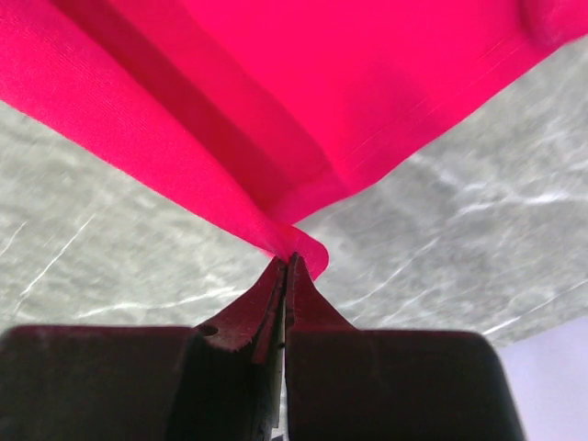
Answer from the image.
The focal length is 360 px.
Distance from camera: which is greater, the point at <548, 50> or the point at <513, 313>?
The point at <513, 313>.
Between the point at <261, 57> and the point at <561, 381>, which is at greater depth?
The point at <561, 381>.
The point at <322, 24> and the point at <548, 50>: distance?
~3.7 inches.
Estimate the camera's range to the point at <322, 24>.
~5.3 inches.
